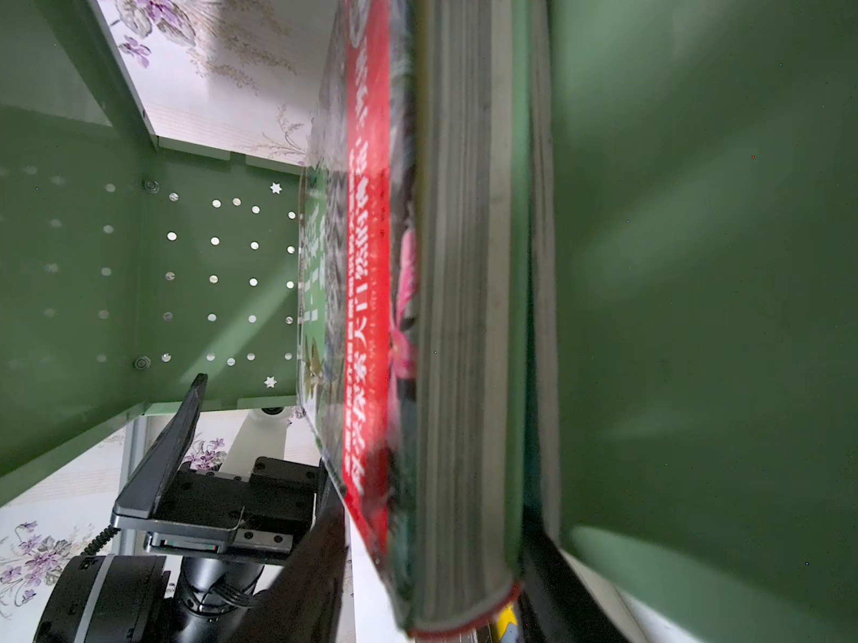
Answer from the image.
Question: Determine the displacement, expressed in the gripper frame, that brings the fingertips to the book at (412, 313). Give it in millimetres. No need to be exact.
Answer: left by 1 mm, up by 58 mm, back by 1 mm

